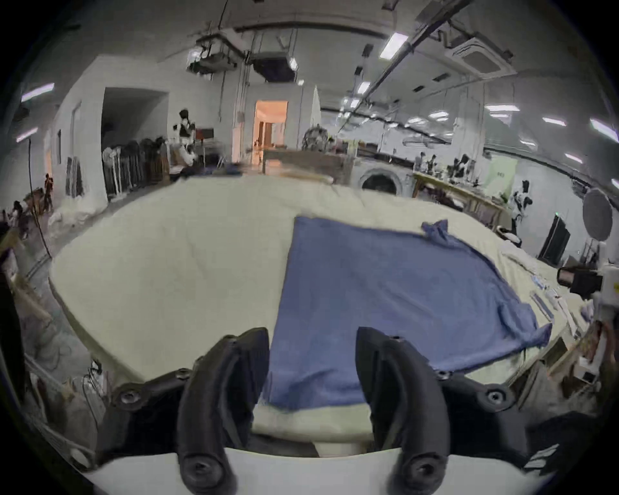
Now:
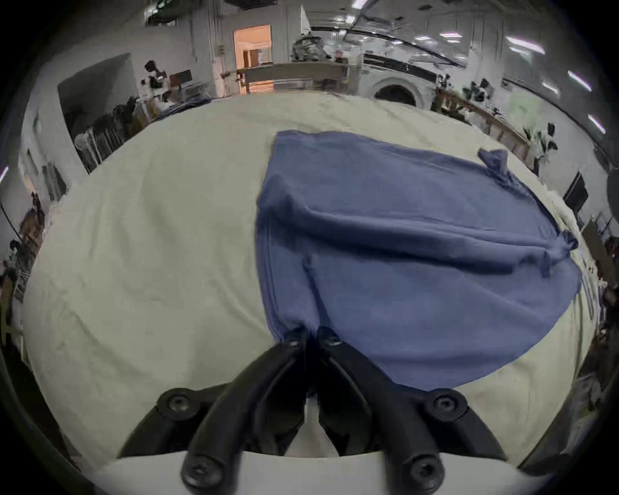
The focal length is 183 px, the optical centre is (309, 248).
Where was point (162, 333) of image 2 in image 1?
[250, 277]
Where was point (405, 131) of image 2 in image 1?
[368, 215]
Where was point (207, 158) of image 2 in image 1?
[259, 220]
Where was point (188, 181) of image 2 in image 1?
[252, 229]
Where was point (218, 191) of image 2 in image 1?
[271, 237]
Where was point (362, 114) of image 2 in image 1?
[344, 204]
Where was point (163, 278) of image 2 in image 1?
[250, 261]
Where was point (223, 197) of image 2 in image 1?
[274, 240]
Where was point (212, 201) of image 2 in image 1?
[269, 240]
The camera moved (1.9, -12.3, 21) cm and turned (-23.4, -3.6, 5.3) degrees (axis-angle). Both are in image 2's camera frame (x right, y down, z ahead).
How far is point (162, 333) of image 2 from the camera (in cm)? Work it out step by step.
In image 1: (250, 277)
Lens distortion: too large to triangulate
Depth ≈ 9.0 cm
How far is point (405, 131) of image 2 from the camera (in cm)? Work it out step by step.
In image 1: (368, 215)
Lens distortion: too large to triangulate
Depth ≈ 30.6 cm
